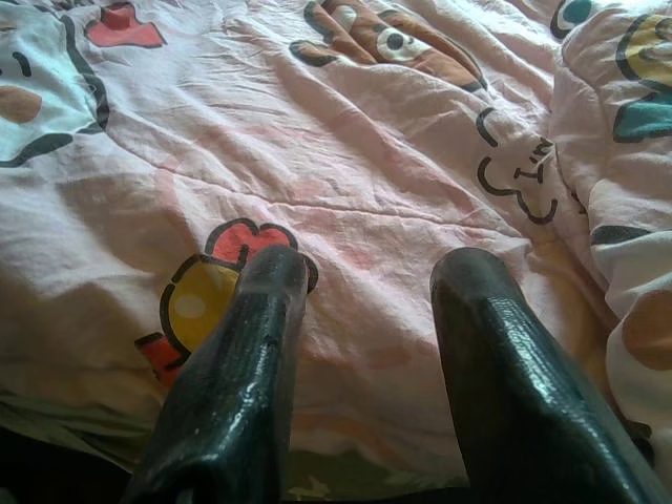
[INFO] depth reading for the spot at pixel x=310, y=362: 8.2 in.
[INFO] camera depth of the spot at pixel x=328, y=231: 9.5 in.
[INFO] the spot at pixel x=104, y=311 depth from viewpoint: 8.4 in.
